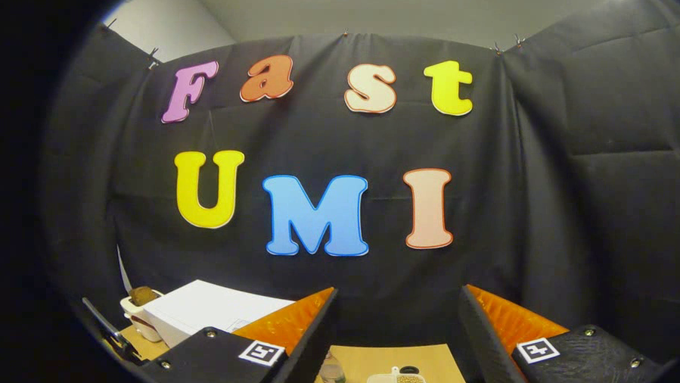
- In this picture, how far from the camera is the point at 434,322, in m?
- 0.670 m.
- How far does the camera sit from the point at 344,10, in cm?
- 165.3 cm.
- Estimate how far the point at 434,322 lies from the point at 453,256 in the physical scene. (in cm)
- 28.0 cm.
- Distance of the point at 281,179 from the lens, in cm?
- 77.8 cm.
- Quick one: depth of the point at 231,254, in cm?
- 77.4 cm.
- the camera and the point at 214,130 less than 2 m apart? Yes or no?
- Yes.
